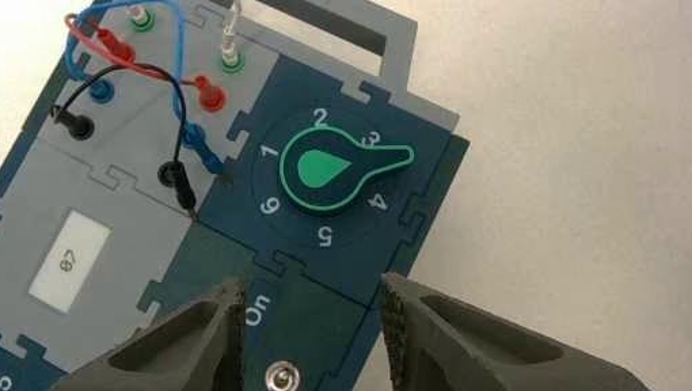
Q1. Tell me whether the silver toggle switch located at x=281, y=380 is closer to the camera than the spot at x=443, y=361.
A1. No.

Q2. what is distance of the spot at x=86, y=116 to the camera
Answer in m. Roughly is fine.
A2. The depth is 0.30 meters.

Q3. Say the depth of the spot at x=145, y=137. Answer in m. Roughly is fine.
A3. 0.30 meters.

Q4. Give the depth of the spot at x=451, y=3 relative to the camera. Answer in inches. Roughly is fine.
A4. Close to 16 inches.

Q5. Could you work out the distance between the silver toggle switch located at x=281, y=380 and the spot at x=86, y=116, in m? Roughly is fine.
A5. Looks like 0.17 meters.

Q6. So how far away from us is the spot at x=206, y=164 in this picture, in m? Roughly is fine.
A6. Somewhere near 0.28 meters.

